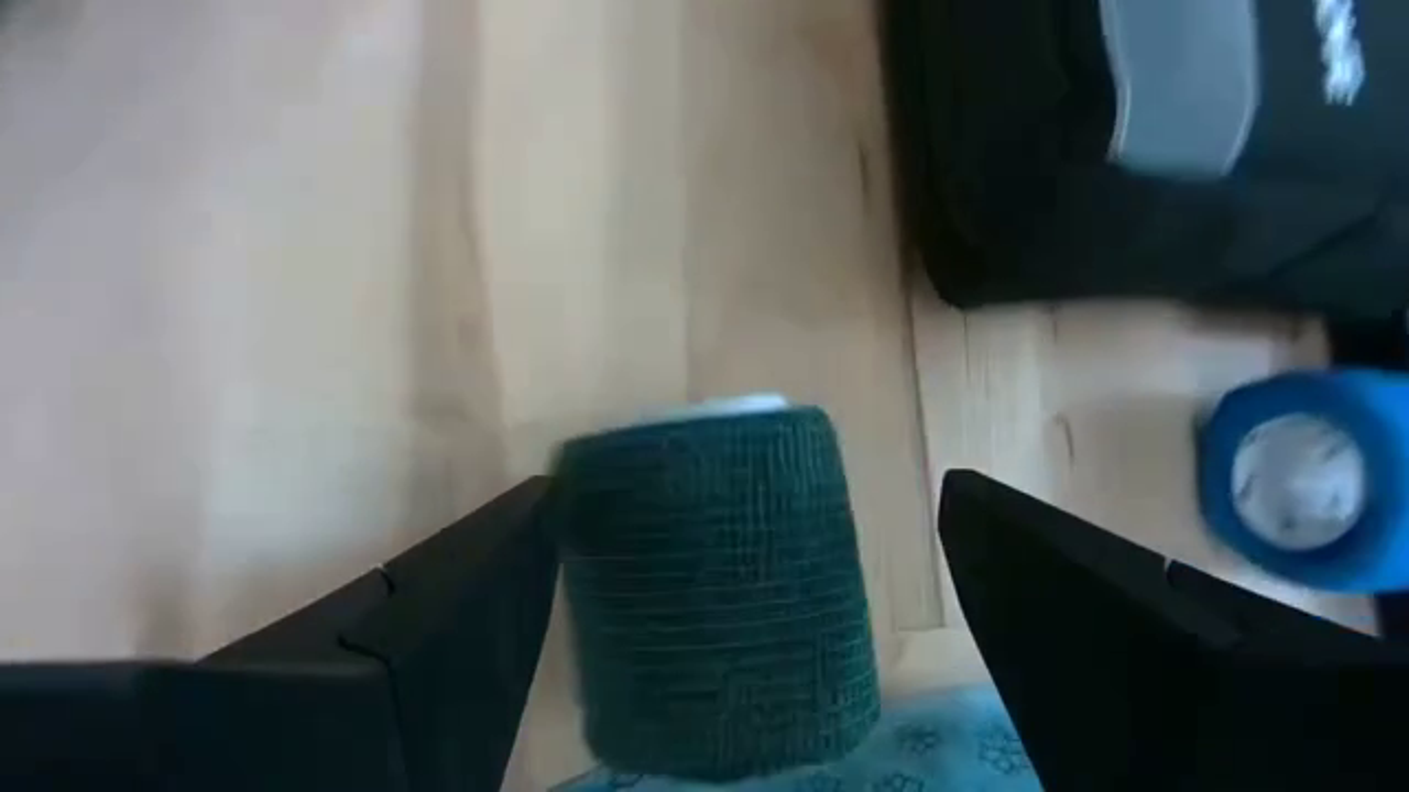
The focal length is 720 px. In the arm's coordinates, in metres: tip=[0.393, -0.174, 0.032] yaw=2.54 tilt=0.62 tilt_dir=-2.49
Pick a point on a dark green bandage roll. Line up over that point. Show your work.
Dark green bandage roll: at (716, 559)
Spot straight below the gripper: (772, 514)
Offset right in the picture ≈ -0.009 m
Offset up in the picture ≈ -0.007 m
Picture right, in the arm's axes = (cos(yaw), sin(yaw)) = (cos(2.54), sin(2.54)) = (-0.824, 0.566)
Picture up, in the arm's axes = (-sin(yaw), cos(yaw)) = (-0.566, -0.824)
Move = offset right × picture right + offset up × picture up = -0.009 × (-0.824, 0.566) + (-0.007) × (-0.566, -0.824) = (0.011, 0.001) m
Goal = tip + move = (0.393, -0.174) + (0.011, 0.001) = (0.404, -0.173) m
Distance to move = √(0.011² + 0.001²) = 0.011 m
Lined up before the move (within 0.02 m)? 0.011 < 0.02, so yes
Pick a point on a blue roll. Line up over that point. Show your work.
Blue roll: at (1293, 478)
Spot straight below the gripper: (772, 514)
Offset right in the picture ≈ 0.126 m
Offset up in the picture ≈ 0.010 m
Picture right, in the arm's axes = (cos(yaw), sin(yaw)) = (cos(2.54), sin(2.54)) = (-0.824, 0.566)
Picture up, in the arm's axes = (-sin(yaw), cos(yaw)) = (-0.566, -0.824)
Move = offset right × picture right + offset up × picture up = 0.126 × (-0.824, 0.566) + 0.010 × (-0.566, -0.824) = (-0.109, 0.063) m
Goal = tip + move = (0.393, -0.174) + (-0.109, 0.063) = (0.284, -0.111) m
Distance to move = √((-0.109)² + 0.063²) = 0.126 m
Lined up before the move (within 0.02 m)? 0.126 ≥ 0.02, so no
